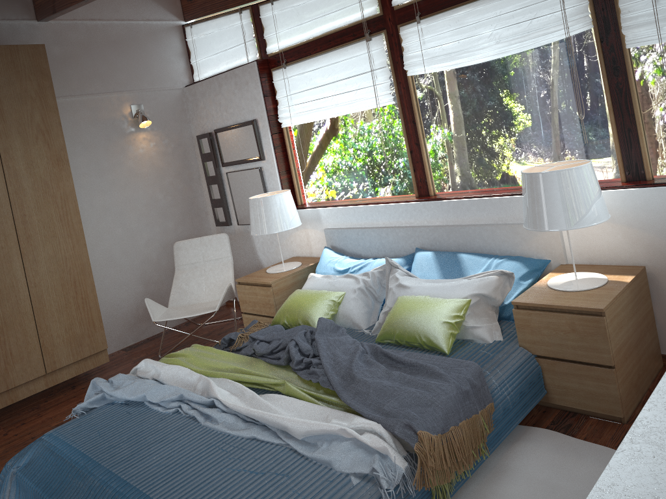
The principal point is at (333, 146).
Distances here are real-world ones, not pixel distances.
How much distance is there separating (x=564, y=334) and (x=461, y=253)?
959 mm

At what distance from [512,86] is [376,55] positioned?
3.38ft

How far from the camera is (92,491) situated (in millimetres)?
2233

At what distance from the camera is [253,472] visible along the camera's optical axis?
2.10 m

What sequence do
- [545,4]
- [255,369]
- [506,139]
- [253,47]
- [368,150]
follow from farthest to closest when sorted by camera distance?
[253,47] > [368,150] > [506,139] > [545,4] > [255,369]

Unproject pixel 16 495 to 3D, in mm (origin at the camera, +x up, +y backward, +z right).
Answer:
(-1610, -2617, -1459)

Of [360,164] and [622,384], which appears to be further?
[360,164]

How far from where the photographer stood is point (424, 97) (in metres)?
3.81

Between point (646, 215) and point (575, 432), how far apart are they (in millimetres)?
1100

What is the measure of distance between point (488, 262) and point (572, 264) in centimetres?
45

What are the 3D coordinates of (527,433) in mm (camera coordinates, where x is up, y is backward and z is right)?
(-1250, -2468, 847)

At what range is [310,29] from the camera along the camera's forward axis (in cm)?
442

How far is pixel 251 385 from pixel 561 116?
219cm

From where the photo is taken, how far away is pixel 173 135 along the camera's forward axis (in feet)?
17.9

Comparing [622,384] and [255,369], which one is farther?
[255,369]

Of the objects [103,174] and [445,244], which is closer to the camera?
[445,244]

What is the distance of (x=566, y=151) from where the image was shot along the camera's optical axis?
3.20 m

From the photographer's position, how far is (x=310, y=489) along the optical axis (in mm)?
1924

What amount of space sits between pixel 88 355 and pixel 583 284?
11.1 feet

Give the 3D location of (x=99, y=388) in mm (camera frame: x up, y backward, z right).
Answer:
(-1330, -3114, -1283)

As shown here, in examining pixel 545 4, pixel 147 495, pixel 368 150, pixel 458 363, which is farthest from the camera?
pixel 368 150

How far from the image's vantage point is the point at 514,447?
2382 millimetres

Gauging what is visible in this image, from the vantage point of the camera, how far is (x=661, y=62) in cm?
281
